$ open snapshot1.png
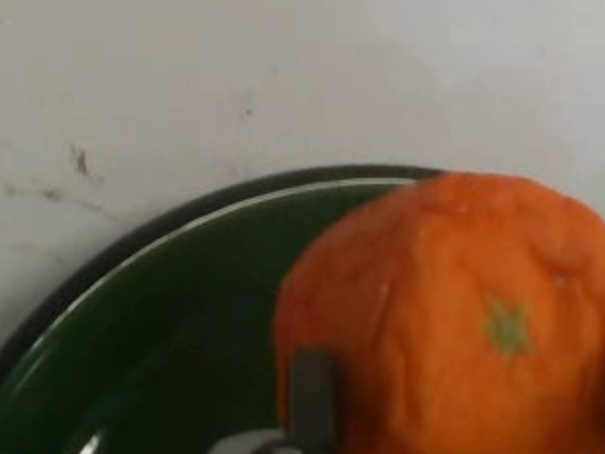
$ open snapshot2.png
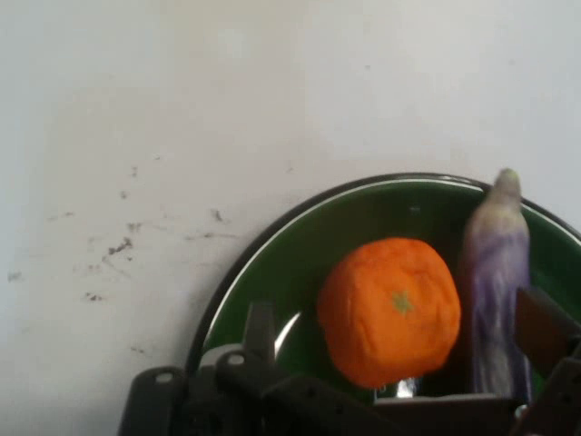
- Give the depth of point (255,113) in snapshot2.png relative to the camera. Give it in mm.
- 304 mm
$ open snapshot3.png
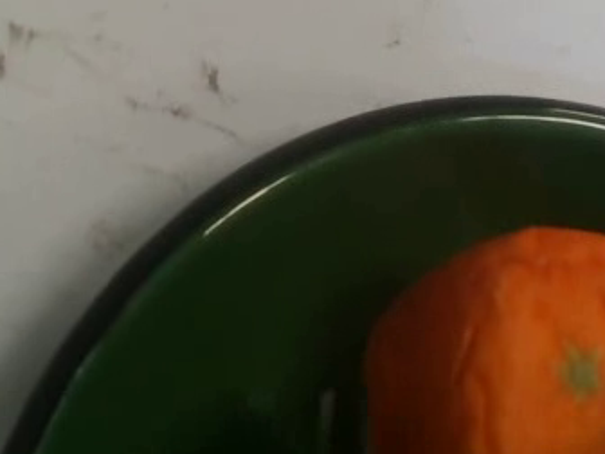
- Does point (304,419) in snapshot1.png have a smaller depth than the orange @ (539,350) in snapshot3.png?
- yes
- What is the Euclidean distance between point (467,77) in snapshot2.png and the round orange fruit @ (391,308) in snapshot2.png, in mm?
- 176 mm
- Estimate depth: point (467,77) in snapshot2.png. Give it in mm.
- 334 mm
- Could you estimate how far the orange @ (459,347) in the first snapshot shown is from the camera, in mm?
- 172 mm
